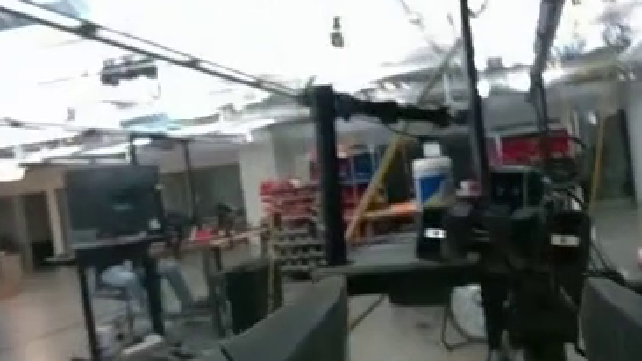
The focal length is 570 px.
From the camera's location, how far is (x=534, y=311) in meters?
0.634

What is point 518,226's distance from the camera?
0.540 metres

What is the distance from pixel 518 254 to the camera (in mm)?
542

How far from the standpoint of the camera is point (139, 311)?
3722 mm

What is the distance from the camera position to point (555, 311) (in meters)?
0.624

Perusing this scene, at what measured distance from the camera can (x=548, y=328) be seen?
2.074 ft

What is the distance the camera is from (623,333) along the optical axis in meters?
0.081

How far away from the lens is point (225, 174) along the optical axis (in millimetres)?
4430
